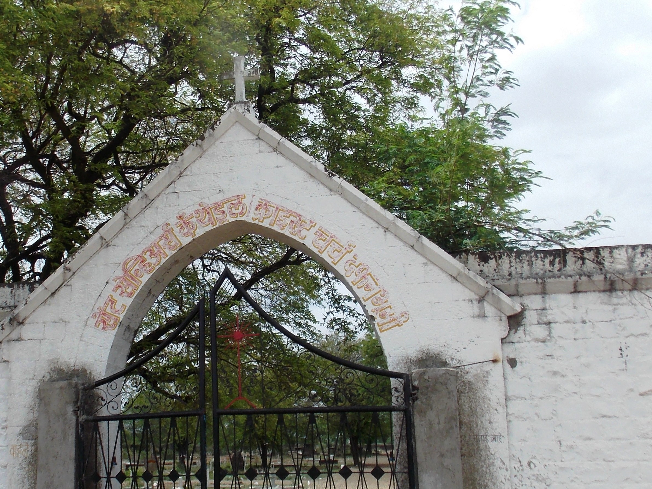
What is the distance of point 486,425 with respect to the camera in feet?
18.8

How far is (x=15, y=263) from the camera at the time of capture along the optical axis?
1107 centimetres

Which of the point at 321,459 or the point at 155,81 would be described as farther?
the point at 155,81

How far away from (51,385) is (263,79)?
7.07m

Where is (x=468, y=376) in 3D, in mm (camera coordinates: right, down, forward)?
(1018, 959, 5806)

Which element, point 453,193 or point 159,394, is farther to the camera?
point 159,394

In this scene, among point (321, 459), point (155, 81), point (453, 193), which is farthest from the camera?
point (155, 81)

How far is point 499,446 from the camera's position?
571 centimetres

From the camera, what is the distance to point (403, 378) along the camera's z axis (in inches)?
228

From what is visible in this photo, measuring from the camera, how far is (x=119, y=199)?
34.8 feet

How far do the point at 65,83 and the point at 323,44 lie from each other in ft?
13.4

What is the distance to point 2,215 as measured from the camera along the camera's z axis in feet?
38.6

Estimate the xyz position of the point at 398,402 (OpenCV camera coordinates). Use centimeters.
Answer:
(53, 118, 589)

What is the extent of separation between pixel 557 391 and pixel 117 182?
25.1ft

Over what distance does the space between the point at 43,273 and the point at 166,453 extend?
5.96m

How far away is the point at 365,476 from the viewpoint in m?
6.09

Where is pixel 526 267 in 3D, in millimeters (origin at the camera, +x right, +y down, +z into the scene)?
(1477, 169, 6019)

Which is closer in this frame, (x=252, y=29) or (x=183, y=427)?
(x=183, y=427)

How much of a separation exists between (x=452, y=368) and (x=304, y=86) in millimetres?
7806

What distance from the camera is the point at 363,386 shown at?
6.10 metres

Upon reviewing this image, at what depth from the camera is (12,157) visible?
1163cm

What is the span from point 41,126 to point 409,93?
6032mm

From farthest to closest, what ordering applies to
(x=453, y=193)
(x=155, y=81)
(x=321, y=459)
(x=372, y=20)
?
1. (x=372, y=20)
2. (x=155, y=81)
3. (x=453, y=193)
4. (x=321, y=459)
